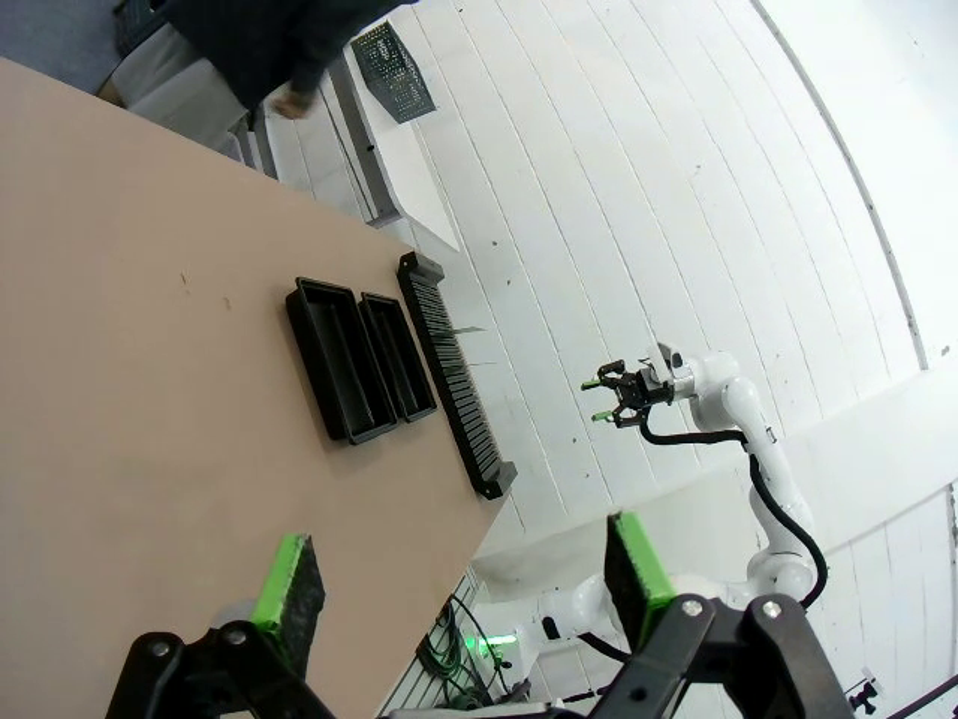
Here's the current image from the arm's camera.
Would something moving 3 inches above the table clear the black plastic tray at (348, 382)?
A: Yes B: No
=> A
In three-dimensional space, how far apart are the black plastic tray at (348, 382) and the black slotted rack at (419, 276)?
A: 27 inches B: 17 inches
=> B
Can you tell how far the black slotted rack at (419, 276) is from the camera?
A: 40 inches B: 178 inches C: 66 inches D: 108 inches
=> A
